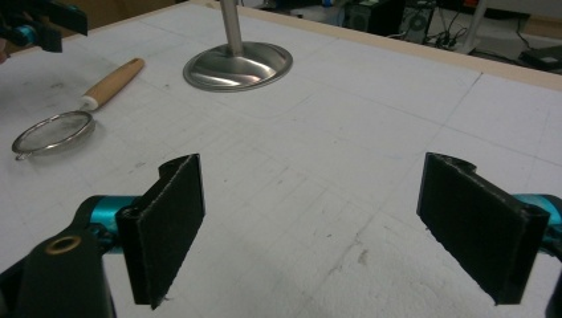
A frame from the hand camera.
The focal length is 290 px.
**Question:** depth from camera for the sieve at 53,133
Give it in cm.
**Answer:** about 30.0 cm

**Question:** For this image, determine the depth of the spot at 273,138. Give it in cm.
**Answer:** about 26.8 cm

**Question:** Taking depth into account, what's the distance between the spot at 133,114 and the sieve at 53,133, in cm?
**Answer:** about 8.1 cm

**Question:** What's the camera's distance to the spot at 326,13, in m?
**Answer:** about 2.650 m

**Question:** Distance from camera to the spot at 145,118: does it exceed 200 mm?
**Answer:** yes

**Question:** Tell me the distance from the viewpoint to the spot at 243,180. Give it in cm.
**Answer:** about 23.1 cm

